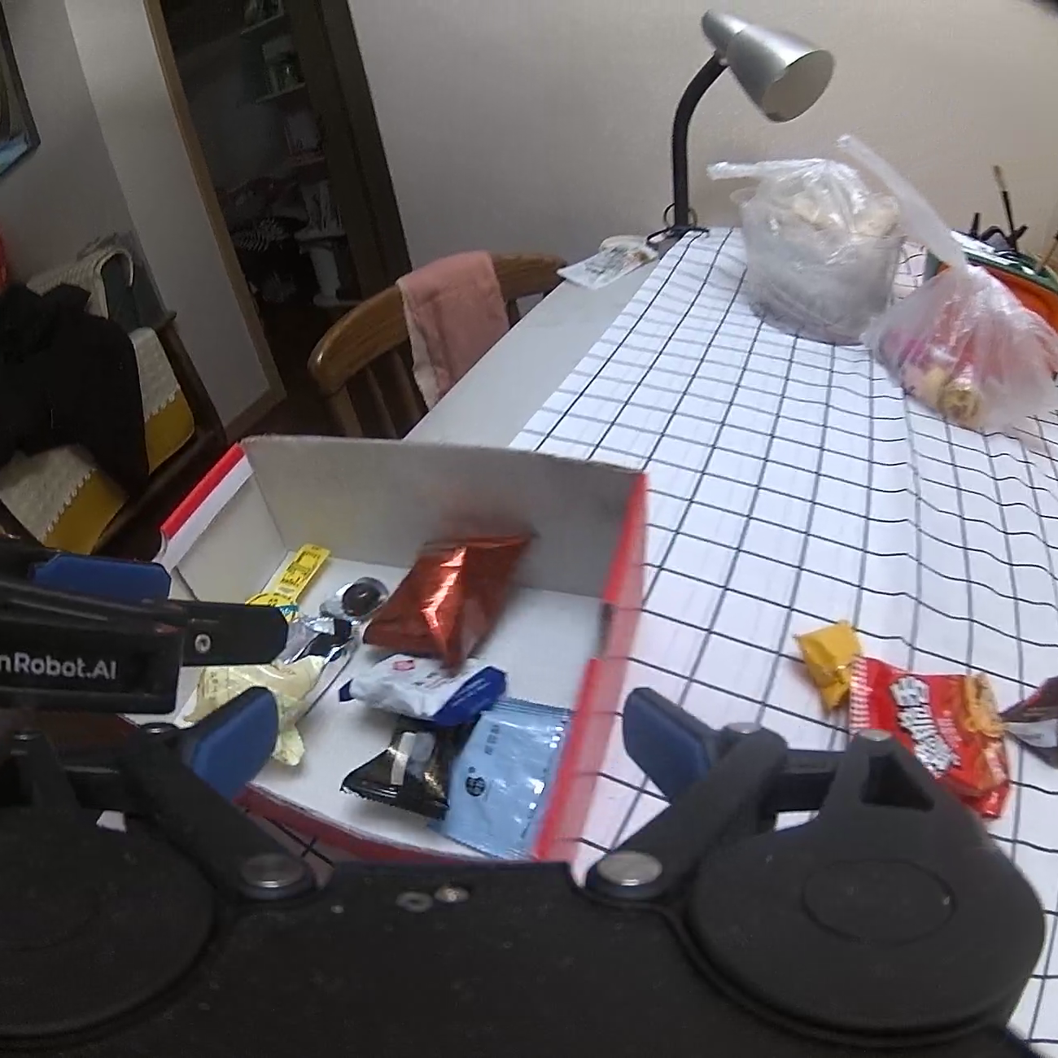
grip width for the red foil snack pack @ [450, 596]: 2.4 in
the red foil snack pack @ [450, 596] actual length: 3.4 in
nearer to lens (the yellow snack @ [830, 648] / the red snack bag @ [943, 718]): The red snack bag
